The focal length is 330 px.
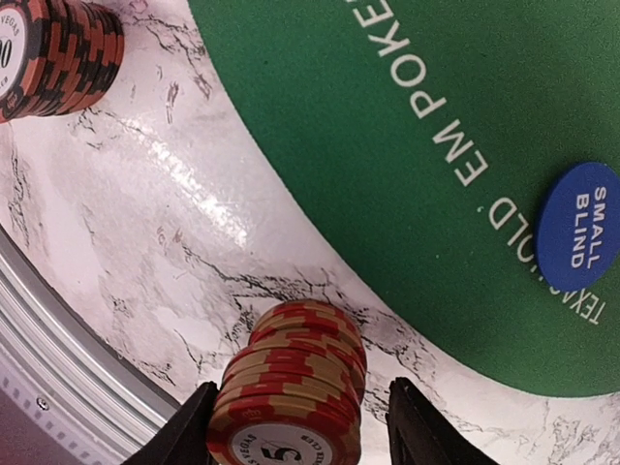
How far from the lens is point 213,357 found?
120mm

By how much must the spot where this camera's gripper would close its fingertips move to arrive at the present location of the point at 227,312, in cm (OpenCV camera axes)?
(-2.7, -2.3, 1.9)

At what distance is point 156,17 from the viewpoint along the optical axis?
85mm

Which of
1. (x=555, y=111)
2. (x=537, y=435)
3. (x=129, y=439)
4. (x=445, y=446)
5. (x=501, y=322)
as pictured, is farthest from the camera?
(x=129, y=439)

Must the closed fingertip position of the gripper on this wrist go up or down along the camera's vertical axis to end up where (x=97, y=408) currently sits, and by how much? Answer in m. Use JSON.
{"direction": "down", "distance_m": 0.047}

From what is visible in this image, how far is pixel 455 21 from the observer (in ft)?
0.256

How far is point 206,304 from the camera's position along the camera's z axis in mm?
113

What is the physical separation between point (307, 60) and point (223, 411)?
93 millimetres

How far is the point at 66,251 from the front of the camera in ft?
0.366

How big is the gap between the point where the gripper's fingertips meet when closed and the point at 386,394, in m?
0.044

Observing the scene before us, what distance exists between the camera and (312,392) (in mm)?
70

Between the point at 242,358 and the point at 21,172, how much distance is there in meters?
0.118

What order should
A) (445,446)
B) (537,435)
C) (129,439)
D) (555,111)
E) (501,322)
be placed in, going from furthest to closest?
1. (129,439)
2. (537,435)
3. (501,322)
4. (555,111)
5. (445,446)

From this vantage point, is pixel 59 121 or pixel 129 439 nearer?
pixel 59 121

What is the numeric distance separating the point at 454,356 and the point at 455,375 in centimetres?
1.3

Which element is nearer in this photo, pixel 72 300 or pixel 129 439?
pixel 72 300

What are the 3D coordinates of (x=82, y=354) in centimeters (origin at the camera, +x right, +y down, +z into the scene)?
(-10.7, 6.0, 13.1)

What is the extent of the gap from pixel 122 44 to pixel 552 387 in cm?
22.5

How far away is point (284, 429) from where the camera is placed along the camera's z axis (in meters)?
0.066

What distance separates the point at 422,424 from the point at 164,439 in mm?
60

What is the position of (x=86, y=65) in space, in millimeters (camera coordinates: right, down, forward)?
(-62, -48, 74)

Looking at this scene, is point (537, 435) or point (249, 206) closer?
point (249, 206)

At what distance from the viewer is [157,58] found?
8.9 centimetres

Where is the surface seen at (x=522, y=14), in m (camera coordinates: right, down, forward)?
(0.070, -0.069, 0.074)

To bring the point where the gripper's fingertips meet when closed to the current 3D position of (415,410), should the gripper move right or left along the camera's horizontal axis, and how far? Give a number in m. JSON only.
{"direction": "right", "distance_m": 0.027}

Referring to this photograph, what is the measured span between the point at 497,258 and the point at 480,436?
10.0 cm

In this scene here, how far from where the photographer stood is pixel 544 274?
95 mm
